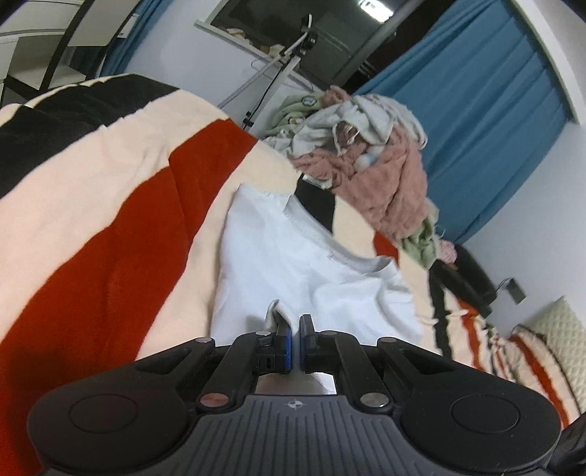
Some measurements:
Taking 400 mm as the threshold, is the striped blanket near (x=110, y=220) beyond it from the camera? No
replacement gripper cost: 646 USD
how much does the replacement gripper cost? 646 USD
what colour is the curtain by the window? The curtain is blue.
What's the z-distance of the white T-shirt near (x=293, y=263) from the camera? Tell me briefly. About 296 mm.
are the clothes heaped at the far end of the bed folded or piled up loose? piled up loose
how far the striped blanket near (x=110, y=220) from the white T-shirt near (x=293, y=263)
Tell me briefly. Just about 189 mm.
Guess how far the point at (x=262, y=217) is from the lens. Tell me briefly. 309 mm or so.
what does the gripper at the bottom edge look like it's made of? It looks like it's made of black plastic.
